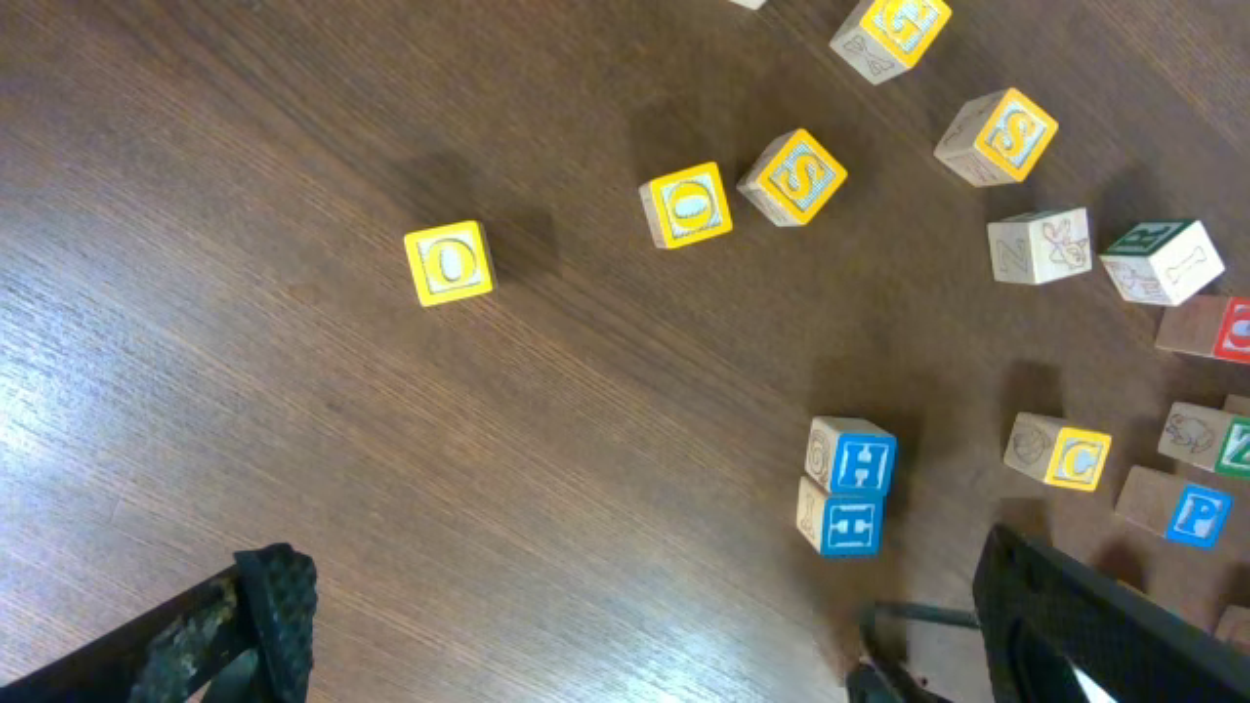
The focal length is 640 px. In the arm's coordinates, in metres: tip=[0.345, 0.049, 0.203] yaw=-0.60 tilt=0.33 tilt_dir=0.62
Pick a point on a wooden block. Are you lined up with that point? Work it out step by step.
Wooden block: at (1161, 260)
Where the gripper would land: (570, 359)
Gap right in the image ≈ 0.280 m
Gap up in the image ≈ 0.051 m
Image right, in the arm's axes = (cos(yaw), sin(yaw)) = (cos(-0.60), sin(-0.60)) = (0.825, -0.565)
Image up, in the arm's axes = (-sin(yaw), cos(yaw)) = (0.565, 0.825)
Move = gap right × image right + gap up × image up = 0.280 × (0.825, -0.565) + 0.051 × (0.565, 0.825) = (0.260, -0.116) m
New position = tip + move = (0.345, 0.049) + (0.260, -0.116) = (0.605, -0.067) m
Length of the move = √(0.260² + (-0.116)²) = 0.285 m
Lined up (within 0.02 m)? 0.285 ≥ 0.02, so no
